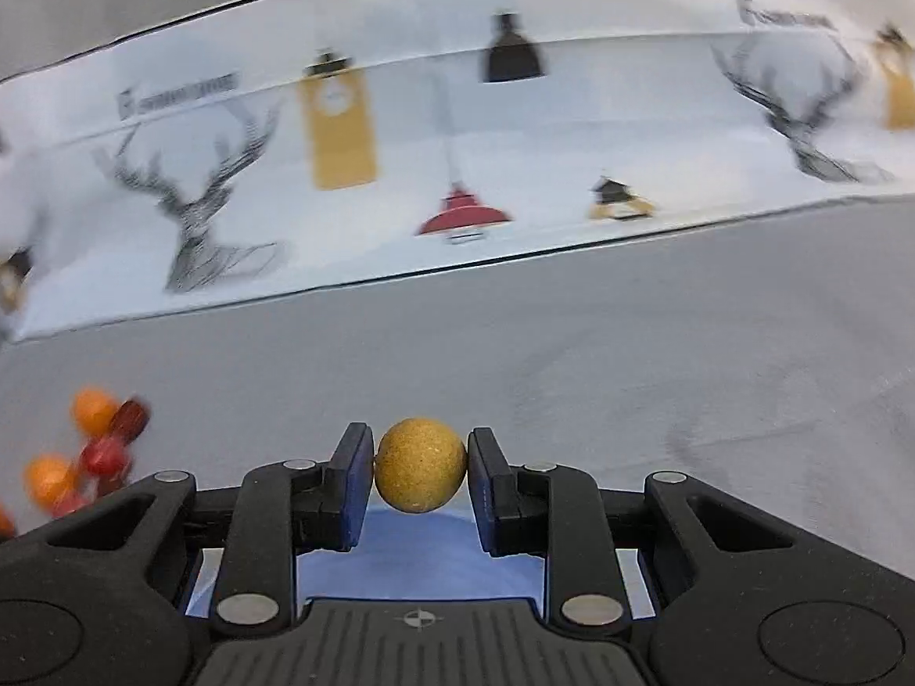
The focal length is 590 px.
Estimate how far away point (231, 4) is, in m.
0.48
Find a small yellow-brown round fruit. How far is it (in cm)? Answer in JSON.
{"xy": [420, 465], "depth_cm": 12.9}
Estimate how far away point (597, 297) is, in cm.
39.5
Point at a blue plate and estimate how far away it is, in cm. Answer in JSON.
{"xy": [420, 557], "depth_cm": 25.0}
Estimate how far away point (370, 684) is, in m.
0.05
